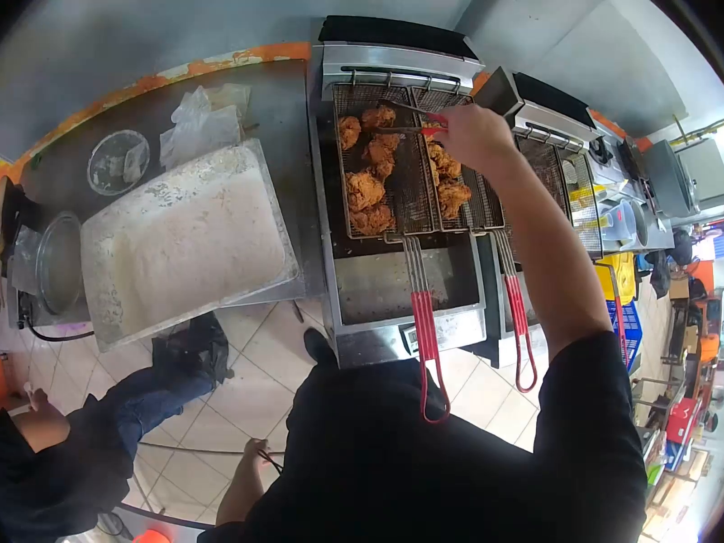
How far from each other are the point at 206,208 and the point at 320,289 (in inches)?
14.39

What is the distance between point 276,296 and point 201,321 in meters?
0.927

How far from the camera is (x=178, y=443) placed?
1.275 meters

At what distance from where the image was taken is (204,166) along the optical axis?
1.716 ft

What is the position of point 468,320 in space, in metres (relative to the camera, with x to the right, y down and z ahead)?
(0.273, 0.124, 0.673)

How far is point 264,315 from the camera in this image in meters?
1.393

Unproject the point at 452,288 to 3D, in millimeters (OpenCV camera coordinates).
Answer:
(249, 45, 738)

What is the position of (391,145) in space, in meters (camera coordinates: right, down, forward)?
(0.067, -0.282, 0.579)

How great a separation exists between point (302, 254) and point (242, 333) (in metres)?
0.927

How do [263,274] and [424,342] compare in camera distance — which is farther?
[263,274]

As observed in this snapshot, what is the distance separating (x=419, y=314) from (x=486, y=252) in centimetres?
39.4

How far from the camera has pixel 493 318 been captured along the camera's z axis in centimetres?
68.1

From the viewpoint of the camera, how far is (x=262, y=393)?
4.488 ft

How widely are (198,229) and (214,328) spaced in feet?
2.850

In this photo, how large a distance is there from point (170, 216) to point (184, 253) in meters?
0.112

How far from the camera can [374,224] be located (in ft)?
1.916

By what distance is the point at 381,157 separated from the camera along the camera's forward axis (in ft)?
1.964

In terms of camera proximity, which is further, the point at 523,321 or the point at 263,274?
the point at 263,274

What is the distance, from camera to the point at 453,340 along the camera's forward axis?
0.668m

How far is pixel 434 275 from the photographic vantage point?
2.488 feet
